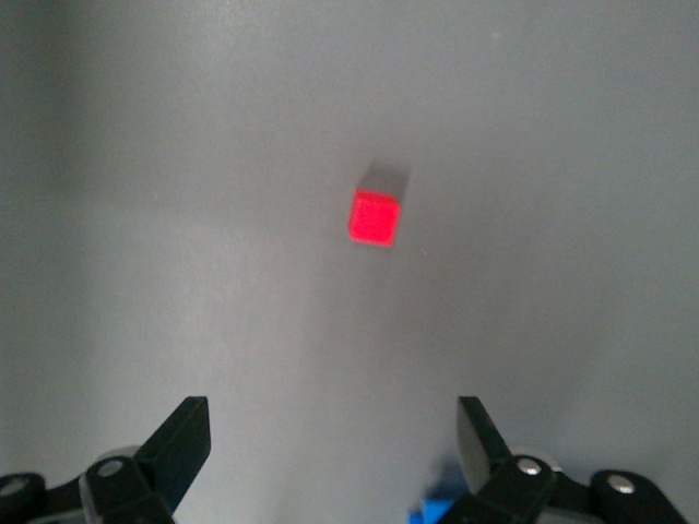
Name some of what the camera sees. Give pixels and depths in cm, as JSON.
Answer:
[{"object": "red cube", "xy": [375, 218], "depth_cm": 35.0}]

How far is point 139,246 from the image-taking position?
0.37m

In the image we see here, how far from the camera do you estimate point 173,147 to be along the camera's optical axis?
34.2cm

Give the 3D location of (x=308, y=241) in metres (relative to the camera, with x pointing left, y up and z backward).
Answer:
(0.040, 0.020, -0.384)

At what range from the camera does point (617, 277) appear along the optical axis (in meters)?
0.42

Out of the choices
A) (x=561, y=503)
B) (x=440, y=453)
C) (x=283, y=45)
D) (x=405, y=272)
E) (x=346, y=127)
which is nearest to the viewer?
(x=561, y=503)

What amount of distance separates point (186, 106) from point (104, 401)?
1.016 ft

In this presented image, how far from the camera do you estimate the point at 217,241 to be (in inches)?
14.84

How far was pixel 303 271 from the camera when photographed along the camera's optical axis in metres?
0.40

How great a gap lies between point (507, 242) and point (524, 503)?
13.11 inches

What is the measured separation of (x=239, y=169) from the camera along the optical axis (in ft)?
1.17

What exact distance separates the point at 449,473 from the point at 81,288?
44.6cm

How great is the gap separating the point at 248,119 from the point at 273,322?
188 mm

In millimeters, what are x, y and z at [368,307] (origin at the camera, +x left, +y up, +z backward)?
(-16, -43, -413)

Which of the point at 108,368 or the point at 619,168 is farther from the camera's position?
the point at 108,368

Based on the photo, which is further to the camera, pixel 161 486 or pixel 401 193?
pixel 401 193

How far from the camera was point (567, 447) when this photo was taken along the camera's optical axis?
0.50 m

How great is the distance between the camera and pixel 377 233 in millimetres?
354
